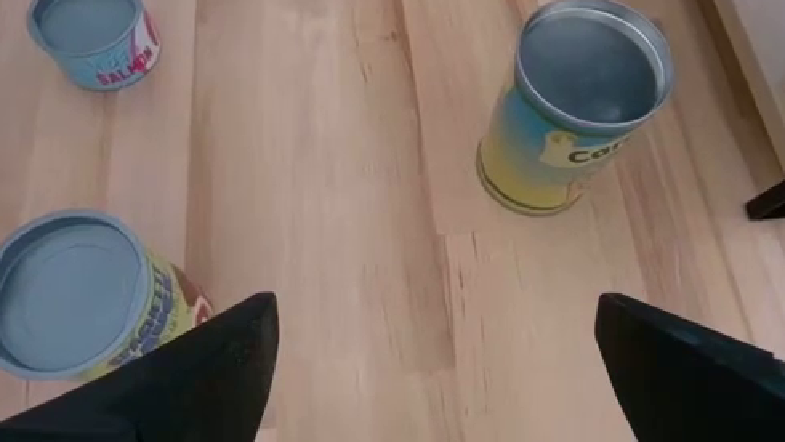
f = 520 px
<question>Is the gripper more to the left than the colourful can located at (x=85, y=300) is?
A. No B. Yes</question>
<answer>A</answer>
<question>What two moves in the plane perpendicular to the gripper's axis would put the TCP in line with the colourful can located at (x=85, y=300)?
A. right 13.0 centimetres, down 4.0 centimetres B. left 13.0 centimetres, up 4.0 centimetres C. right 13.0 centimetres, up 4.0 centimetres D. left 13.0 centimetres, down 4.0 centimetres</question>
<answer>D</answer>
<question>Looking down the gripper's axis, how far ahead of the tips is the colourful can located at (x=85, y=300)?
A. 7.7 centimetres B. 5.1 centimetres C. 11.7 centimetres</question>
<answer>A</answer>
